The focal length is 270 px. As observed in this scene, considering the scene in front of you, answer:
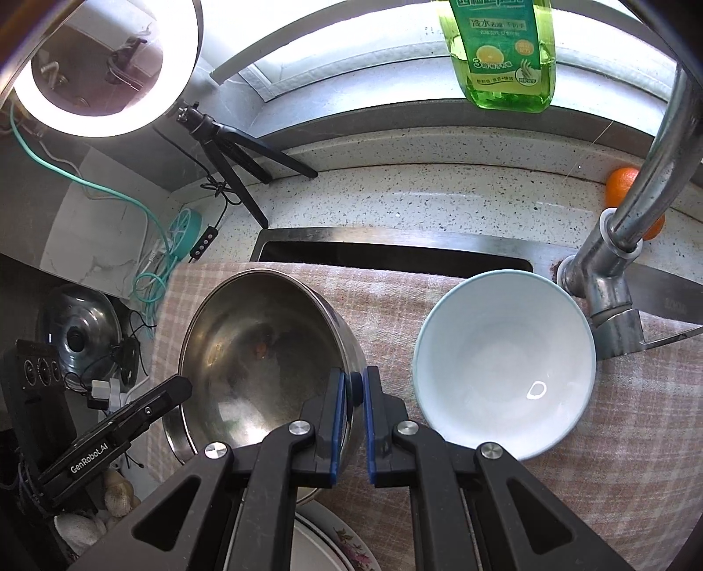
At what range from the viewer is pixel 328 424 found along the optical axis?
0.267ft

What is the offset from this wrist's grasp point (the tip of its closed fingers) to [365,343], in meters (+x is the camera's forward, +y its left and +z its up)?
(0.099, -0.010, 0.004)

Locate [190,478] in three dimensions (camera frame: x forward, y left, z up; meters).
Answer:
(0.051, 0.043, -0.046)

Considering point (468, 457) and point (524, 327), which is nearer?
point (468, 457)

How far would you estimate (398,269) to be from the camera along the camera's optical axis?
0.267 m

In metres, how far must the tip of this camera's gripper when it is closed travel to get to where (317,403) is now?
0.038

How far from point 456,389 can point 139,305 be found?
68.8 centimetres

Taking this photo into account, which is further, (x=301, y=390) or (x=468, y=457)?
(x=301, y=390)

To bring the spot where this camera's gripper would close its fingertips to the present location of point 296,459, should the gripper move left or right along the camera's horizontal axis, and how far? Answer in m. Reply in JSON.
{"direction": "left", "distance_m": 0.017}

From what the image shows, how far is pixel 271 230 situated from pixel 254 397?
0.867ft

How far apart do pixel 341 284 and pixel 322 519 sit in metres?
0.215

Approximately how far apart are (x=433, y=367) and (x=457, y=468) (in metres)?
0.095

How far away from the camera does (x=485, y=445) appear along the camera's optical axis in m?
0.066

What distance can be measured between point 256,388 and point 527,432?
177 mm

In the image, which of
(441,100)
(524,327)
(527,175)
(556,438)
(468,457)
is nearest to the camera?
(468,457)

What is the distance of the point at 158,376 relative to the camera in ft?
1.228

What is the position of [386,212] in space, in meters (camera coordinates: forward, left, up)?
(0.293, -0.038, 0.105)

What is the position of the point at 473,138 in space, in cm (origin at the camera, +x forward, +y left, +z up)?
(22.2, -12.4, 17.2)

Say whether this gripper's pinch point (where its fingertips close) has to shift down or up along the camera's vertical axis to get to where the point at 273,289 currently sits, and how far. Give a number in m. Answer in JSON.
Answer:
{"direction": "up", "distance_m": 0.047}

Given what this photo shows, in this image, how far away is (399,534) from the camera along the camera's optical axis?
170 millimetres

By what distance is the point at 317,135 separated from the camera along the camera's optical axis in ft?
0.977

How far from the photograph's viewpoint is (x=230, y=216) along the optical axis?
43.4cm

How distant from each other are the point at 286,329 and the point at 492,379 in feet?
0.455

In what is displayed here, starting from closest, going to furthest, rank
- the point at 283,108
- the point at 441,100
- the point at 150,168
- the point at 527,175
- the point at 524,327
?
the point at 524,327, the point at 441,100, the point at 527,175, the point at 283,108, the point at 150,168

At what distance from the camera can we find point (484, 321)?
0.509 feet

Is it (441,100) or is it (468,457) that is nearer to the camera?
(468,457)

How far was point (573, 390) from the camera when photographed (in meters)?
0.108
